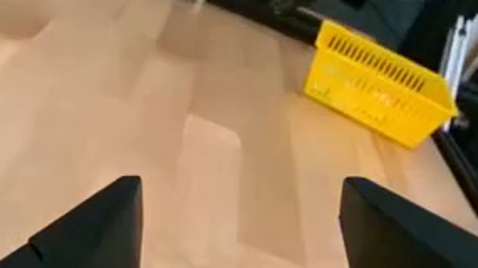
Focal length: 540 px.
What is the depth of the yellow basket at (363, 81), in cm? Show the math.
Actual size ≈ 14.3 cm
Edges: (315, 57), (443, 120)
Size in the image = √((443 − 315)² + (120 − 57)²) = 143 px
Distance from the camera = focal length × actual size / size in the image = 540 × 14.3 / 143 = 54.0 cm
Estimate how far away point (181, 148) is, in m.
0.389
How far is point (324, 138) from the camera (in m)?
0.491
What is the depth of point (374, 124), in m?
0.556
